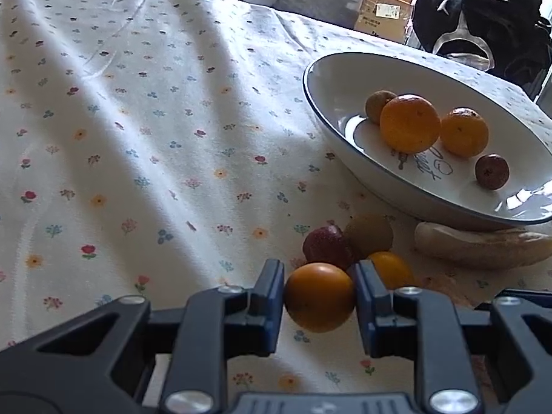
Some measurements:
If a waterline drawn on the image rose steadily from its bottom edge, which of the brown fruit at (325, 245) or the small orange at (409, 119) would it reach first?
The brown fruit
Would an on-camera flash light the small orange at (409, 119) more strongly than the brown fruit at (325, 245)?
No
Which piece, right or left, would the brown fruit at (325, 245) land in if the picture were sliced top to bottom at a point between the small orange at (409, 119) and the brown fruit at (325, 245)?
Left
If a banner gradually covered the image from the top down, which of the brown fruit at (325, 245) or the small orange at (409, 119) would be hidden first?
The small orange
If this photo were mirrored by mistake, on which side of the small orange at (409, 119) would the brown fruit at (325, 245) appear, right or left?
Right
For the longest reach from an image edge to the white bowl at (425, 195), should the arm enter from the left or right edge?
Left
